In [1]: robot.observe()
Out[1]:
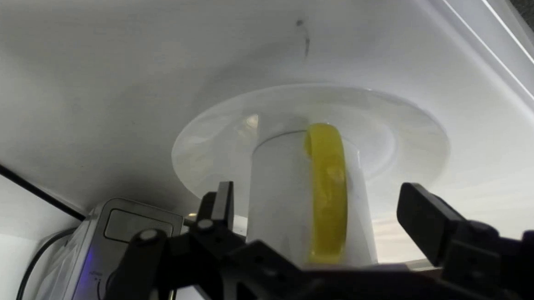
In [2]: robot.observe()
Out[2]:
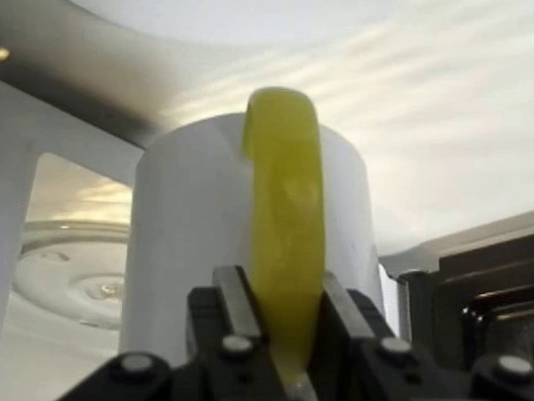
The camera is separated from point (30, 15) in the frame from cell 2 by 12.5 inches.
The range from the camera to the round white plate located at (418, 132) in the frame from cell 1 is 7.8 inches.
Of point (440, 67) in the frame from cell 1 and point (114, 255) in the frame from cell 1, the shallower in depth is point (440, 67) in the frame from cell 1.
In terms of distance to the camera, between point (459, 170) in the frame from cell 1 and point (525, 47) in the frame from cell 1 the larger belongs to point (459, 170) in the frame from cell 1.
